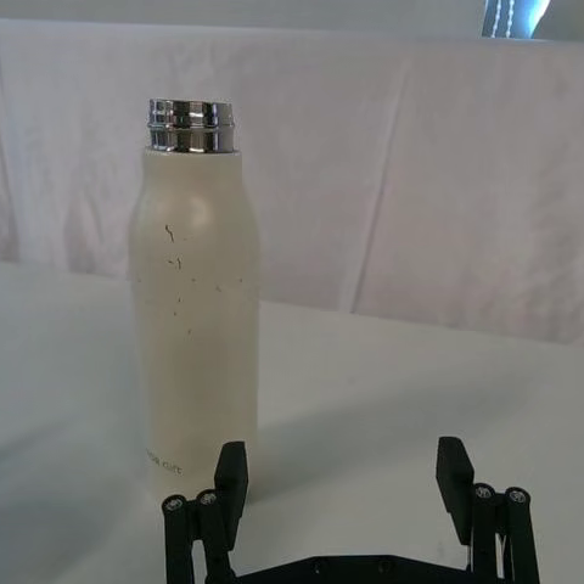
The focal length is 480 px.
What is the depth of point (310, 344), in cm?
49.5
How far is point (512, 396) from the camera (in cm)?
42.5
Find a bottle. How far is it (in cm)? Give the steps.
Location: (194, 254)
Opposite edges: (133, 299), (257, 299)
Span in pixels = 257 - 133 = 124 px
Real span ~ 6.1 cm
Depth = focal length * real span / span in pixels = 480 * 6.1 / 124 = 23.6 cm
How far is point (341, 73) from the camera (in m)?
0.531
